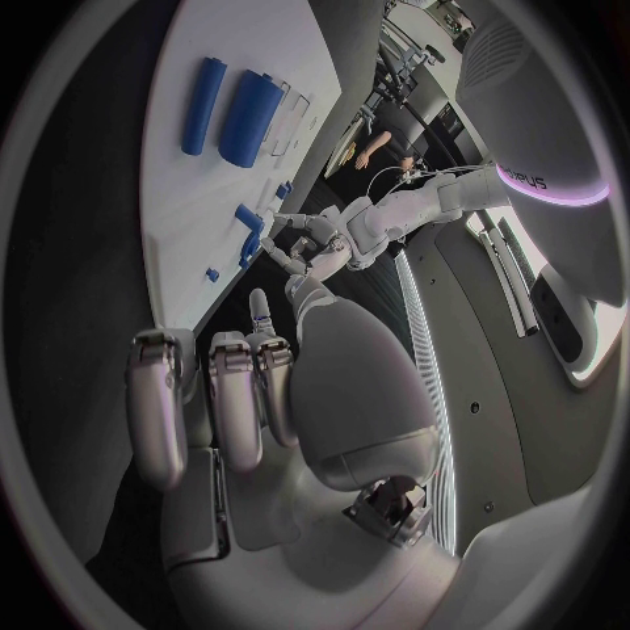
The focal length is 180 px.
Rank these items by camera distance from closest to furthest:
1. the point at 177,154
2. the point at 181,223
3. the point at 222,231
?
the point at 177,154 < the point at 181,223 < the point at 222,231

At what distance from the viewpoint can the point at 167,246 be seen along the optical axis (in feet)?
0.354

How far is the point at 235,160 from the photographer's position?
0.113 m

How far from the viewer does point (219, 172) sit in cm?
14.0

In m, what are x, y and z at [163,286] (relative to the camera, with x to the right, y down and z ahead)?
(-0.128, -0.019, 0.124)

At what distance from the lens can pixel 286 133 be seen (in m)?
0.172

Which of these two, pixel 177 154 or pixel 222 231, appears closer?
pixel 177 154

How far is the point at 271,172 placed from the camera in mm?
250

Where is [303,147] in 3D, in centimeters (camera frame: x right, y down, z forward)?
(-1.3, -27.3, 30.4)

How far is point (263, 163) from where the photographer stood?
0.208 metres

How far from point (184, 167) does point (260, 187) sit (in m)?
0.169

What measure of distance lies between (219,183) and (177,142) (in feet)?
0.249

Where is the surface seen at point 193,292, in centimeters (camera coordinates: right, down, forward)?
(-14.5, -2.2, 19.3)

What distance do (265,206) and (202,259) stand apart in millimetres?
190

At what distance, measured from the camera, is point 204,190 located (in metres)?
0.134

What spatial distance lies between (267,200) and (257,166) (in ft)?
0.359

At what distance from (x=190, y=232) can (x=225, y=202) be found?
50 mm

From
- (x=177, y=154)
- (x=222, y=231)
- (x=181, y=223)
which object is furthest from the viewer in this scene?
(x=222, y=231)

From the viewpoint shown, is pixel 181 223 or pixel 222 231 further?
pixel 222 231

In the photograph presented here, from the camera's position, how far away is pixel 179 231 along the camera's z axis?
4.53 inches

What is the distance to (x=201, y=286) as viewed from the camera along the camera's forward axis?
20.9cm

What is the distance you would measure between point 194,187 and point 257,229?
3.68 inches
